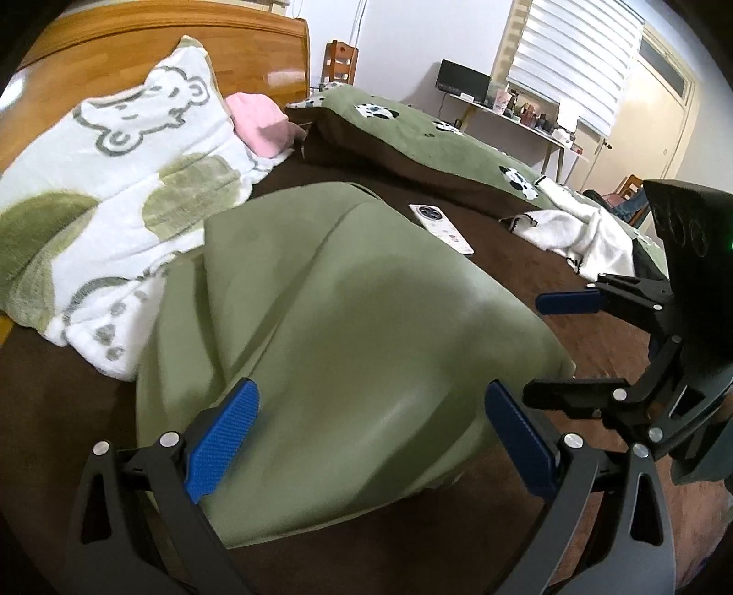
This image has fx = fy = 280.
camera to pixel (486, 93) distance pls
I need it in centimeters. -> 145.0 centimeters
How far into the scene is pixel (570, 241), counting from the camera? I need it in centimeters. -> 60.5 centimeters
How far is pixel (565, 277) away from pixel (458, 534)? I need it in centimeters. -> 60.0 centimeters
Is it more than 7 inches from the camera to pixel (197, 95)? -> Yes
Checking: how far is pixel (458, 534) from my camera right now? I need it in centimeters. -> 17.9 centimeters
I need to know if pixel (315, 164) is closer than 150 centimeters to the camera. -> Yes
